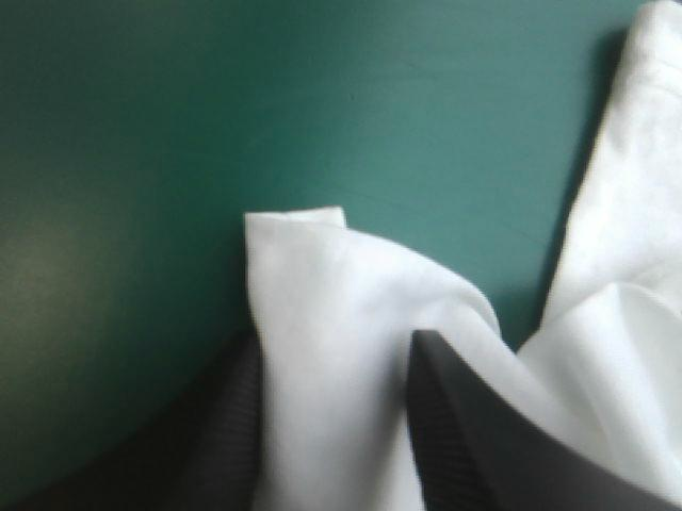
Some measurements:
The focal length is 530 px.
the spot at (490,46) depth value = 0.137 metres
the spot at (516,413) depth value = 0.083 metres
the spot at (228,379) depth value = 0.093 metres
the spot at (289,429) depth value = 0.116 metres
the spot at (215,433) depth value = 0.077 metres
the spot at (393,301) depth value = 0.132 metres
